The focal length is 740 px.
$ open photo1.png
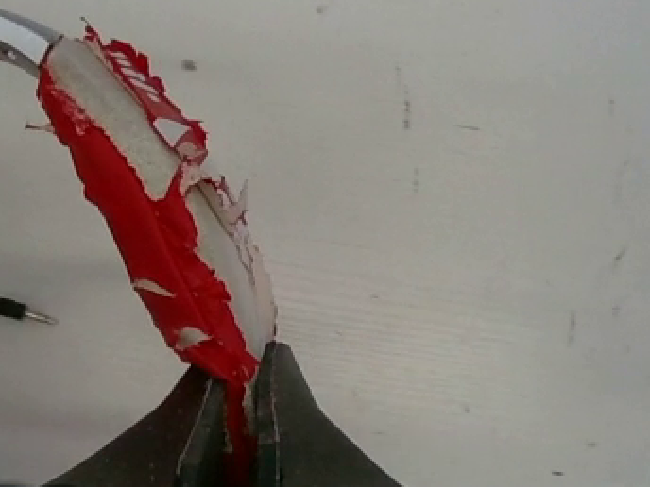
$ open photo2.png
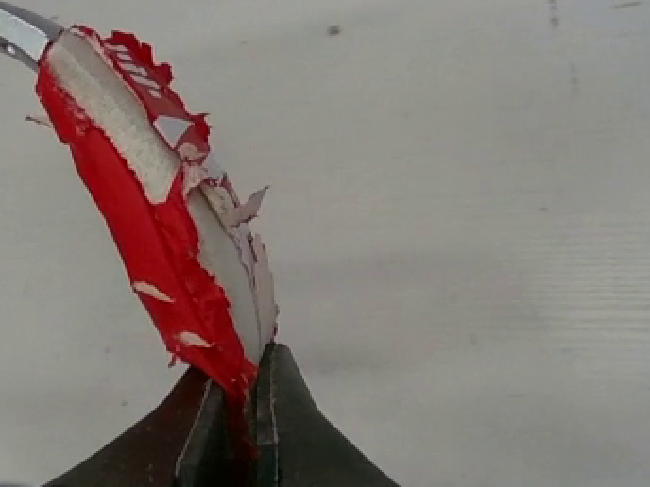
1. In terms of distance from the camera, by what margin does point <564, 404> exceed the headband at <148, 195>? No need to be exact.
Depth difference is 21 centimeters.
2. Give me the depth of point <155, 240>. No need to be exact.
Depth: 12 centimeters.
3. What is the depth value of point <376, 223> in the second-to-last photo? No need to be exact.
Looks like 37 centimeters.
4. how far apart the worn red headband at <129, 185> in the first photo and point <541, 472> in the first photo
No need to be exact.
I'd say 29 centimeters.
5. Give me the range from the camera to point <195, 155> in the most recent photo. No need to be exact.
I'd say 13 centimeters.
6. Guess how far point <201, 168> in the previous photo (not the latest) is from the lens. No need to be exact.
Looks like 13 centimeters.
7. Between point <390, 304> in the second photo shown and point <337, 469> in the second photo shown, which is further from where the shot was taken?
Point <390, 304> in the second photo shown, by depth.
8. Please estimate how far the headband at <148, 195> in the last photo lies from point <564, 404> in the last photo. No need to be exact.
The distance is about 26 centimeters.
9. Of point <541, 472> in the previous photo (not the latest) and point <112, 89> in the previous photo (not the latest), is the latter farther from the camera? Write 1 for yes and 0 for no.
0
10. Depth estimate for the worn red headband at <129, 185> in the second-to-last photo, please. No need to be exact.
Somewhere near 12 centimeters.
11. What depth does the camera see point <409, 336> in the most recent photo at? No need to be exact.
About 36 centimeters from the camera.
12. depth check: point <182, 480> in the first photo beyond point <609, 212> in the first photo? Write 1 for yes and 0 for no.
0
